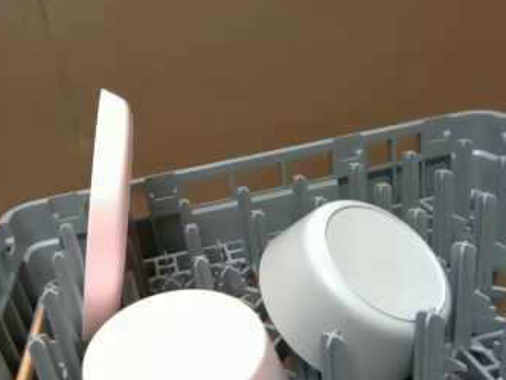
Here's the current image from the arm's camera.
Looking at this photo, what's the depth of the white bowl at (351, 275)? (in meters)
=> 0.265 m
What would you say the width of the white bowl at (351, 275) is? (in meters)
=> 0.094 m
